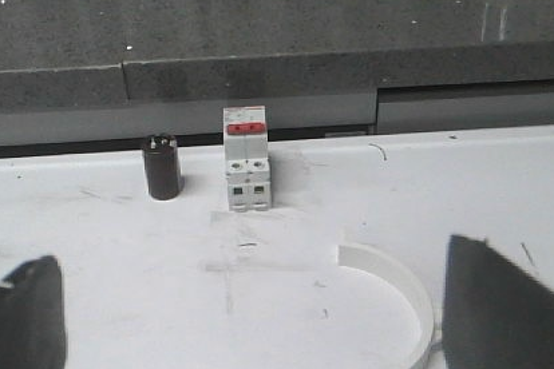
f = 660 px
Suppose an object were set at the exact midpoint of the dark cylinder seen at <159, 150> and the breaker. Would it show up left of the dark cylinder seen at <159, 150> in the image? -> no
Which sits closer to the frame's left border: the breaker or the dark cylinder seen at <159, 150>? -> the dark cylinder
